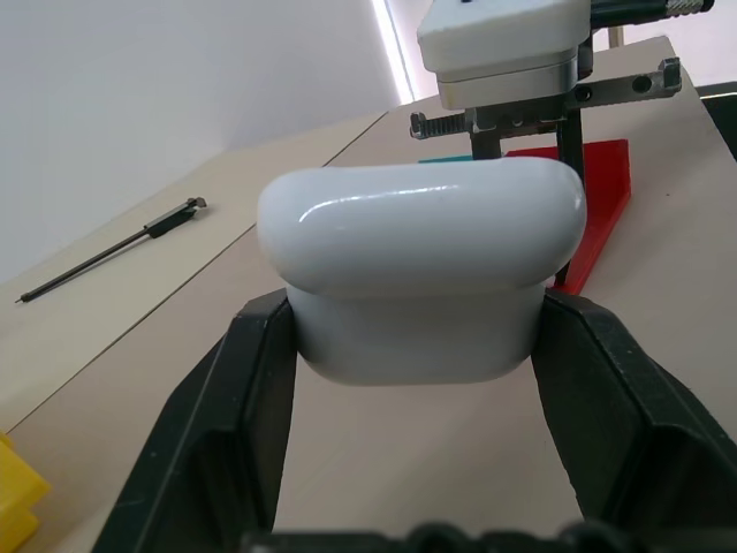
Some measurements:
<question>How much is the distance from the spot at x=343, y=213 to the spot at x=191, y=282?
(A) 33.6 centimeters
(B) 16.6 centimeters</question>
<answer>A</answer>
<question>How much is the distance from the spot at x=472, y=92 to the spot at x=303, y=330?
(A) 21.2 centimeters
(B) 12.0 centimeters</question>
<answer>B</answer>
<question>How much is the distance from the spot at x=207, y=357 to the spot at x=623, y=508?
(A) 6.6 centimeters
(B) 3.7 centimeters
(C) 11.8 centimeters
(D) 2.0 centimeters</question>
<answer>A</answer>
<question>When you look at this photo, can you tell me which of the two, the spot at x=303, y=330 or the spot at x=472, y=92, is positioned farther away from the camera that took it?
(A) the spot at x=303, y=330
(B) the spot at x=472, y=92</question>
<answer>B</answer>
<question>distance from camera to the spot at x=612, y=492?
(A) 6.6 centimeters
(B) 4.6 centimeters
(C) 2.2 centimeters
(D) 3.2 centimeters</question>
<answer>A</answer>
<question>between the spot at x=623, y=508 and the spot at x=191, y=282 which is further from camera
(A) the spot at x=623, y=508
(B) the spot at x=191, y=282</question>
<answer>B</answer>
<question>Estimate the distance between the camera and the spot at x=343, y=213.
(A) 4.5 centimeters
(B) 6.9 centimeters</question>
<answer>B</answer>
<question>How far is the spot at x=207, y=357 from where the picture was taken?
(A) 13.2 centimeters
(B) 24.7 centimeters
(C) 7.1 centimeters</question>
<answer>C</answer>
